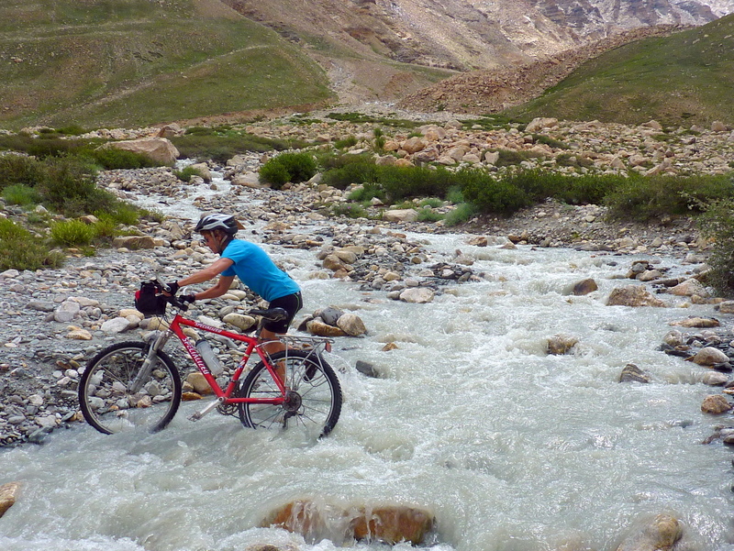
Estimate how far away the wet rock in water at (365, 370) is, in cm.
688.7
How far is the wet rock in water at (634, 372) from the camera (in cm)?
645.7
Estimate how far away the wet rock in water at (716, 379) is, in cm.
614.1
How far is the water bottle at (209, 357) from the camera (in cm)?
540.6
